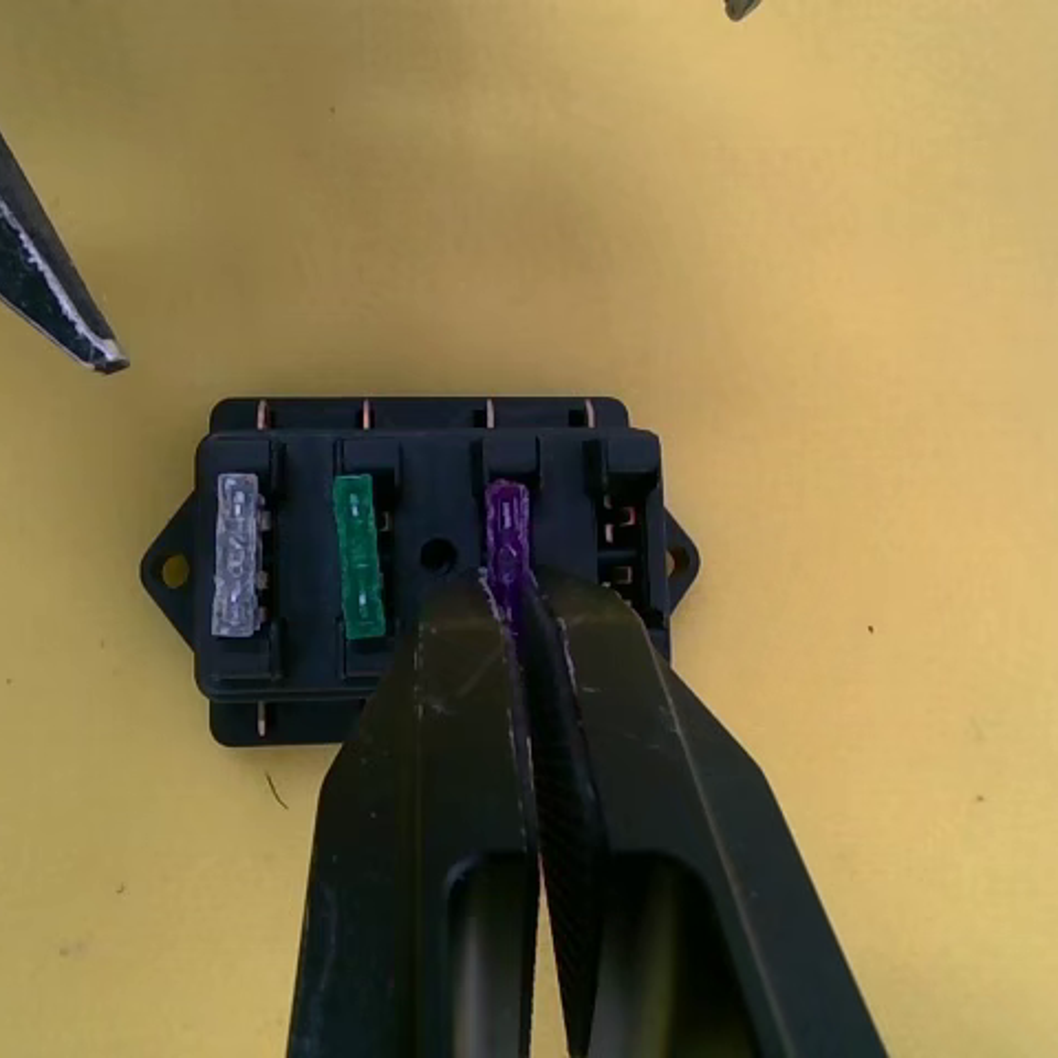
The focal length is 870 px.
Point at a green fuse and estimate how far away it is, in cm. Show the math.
Location: (364, 616)
Edges: (351, 477), (366, 638)
Apparent size = √((366 - 351)² + (638 - 477)²) = 162 px
Real size ≈ 2.2 cm
Distance from the camera = focal length · real size / apparent size = 870 · 2.2 / 162 = 11.8 cm
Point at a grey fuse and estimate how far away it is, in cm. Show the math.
Location: (236, 616)
Edges: (236, 474), (236, 635)
Apparent size = 635 - 474 = 161 px
Real size ≈ 2.1 cm
Distance from the camera = focal length · real size / apparent size = 870 · 2.1 / 161 = 11.3 cm
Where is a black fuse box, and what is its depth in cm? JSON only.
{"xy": [285, 684], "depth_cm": 11.8}
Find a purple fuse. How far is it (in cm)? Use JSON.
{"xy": [505, 501], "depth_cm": 11.5}
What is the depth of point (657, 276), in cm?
14.6
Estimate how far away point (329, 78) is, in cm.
14.6
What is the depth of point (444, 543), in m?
0.12
